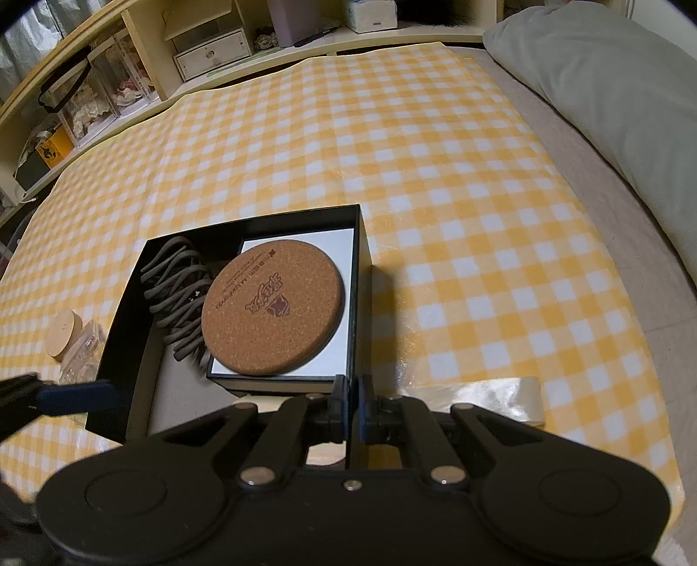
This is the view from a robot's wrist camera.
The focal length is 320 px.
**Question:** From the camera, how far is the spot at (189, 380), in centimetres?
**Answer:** 24.1 cm

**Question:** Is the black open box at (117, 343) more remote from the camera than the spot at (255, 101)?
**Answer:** no

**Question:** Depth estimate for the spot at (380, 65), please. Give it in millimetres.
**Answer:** 433 mm

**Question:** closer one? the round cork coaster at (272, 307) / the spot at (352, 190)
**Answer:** the round cork coaster at (272, 307)

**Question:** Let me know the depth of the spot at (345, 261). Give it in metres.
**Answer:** 0.211 m

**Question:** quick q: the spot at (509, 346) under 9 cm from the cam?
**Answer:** no

